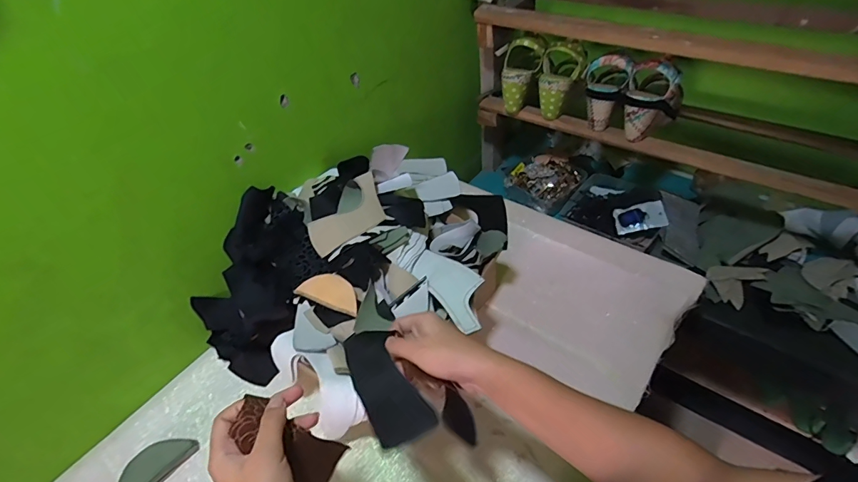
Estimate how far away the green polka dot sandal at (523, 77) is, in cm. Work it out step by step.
Edge pixels: (530, 36), (508, 113)
True size: about 16.7 cm
Apparent size = sqrt((530 - 508)^2 + (113 - 36)^2) = 80 px
Focal length: about 440 px
Distance = focal length * true size / apparent size = 440 * 16.7 / 80 = 91.8 cm
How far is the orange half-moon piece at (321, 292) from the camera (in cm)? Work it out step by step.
Edge pixels: (294, 289), (357, 314)
True size: about 9.5 cm
Apparent size = sqrt((357 - 294)^2 + (314 - 289)^2) = 68 px
Distance = focal length * true size / apparent size = 440 * 9.5 / 68 = 61.5 cm
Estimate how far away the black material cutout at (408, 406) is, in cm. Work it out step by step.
Edge pixels: (349, 337), (476, 443)
True size: about 14.8 cm
Apparent size = sqrt((476 - 349)^2 + (443 - 337)^2) = 165 px
Distance = focal length * true size / apparent size = 440 * 14.8 / 165 = 39.5 cm
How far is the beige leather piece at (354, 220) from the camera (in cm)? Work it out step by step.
Edge pixels: (309, 237), (377, 195)
True size: about 12.1 cm
Apparent size = sqrt((377 - 309)^2 + (237 - 195)^2) = 80 px
Distance = focal length * true size / apparent size = 440 * 12.1 / 80 = 66.5 cm
